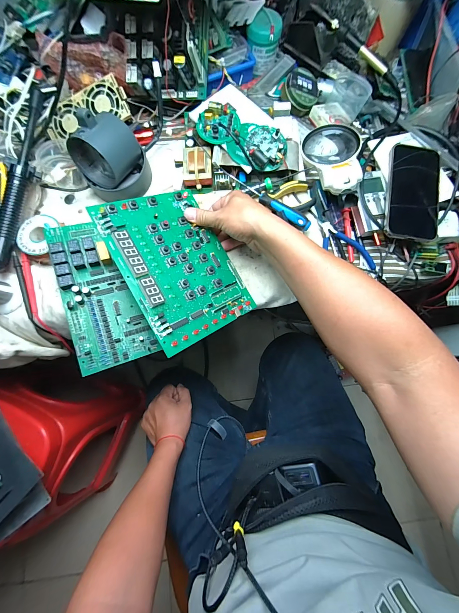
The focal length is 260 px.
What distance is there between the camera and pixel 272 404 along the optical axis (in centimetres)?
57.6

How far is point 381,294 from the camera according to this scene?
0.263 meters

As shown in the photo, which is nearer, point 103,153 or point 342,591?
point 342,591

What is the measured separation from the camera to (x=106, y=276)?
1.280ft

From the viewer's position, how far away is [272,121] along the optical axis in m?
0.432

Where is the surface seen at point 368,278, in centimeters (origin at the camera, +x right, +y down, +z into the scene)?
(14.9, -3.0, 27.4)

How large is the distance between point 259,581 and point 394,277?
44.7 cm

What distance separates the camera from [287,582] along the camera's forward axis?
0.253 metres

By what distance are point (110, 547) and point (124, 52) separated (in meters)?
0.682

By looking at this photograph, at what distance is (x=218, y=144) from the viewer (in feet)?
1.364

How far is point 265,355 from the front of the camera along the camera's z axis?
670 millimetres

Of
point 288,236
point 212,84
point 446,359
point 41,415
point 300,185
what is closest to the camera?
point 446,359

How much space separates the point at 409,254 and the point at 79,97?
601 millimetres

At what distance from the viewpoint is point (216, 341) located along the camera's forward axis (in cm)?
105.4

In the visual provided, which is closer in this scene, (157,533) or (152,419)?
(157,533)

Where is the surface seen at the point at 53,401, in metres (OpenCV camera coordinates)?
(-0.443, 0.240, 0.641)

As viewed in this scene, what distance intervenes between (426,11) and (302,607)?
2.744 feet

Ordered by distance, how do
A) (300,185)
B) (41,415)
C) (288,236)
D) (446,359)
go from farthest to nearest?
(41,415)
(300,185)
(288,236)
(446,359)

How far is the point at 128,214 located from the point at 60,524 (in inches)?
44.52

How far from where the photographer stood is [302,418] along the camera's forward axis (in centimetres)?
51.4

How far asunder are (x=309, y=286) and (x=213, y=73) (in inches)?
17.06

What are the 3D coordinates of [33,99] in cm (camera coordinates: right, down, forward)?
(-30.9, -32.6, 40.2)

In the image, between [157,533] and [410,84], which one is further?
[410,84]
